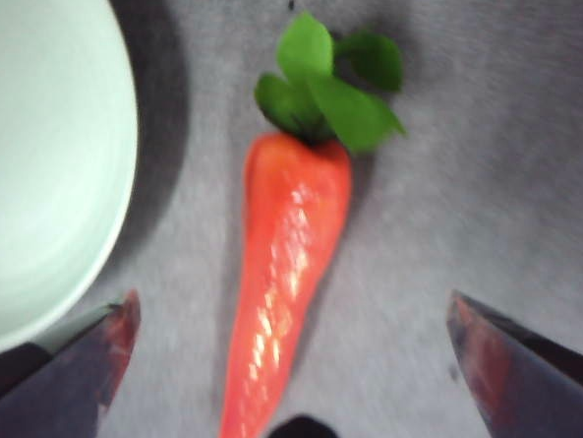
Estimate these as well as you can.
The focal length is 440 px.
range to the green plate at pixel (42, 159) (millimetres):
210
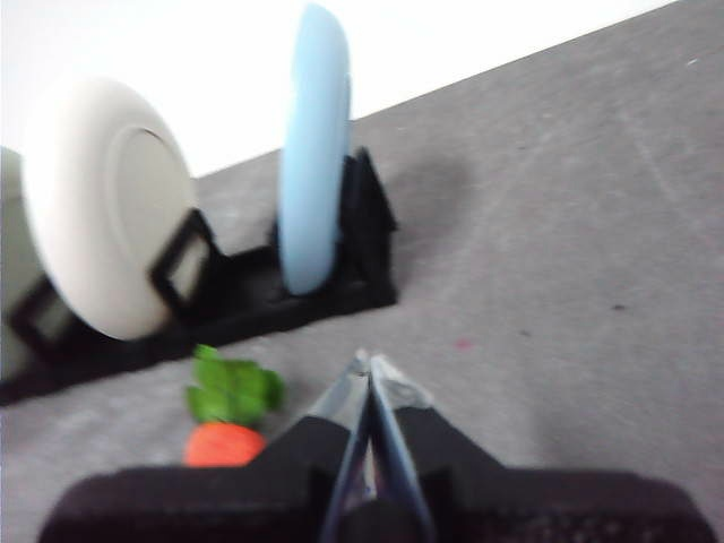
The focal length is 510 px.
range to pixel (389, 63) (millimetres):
713
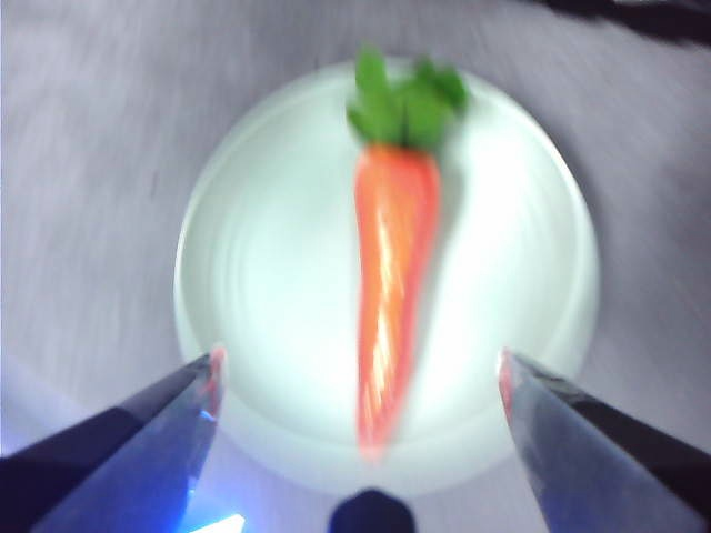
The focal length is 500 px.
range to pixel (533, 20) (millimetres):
256
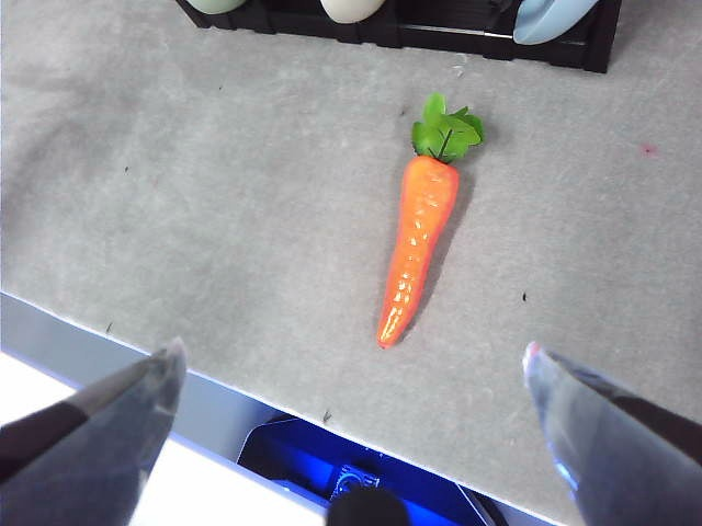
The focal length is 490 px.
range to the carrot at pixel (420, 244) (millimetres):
350
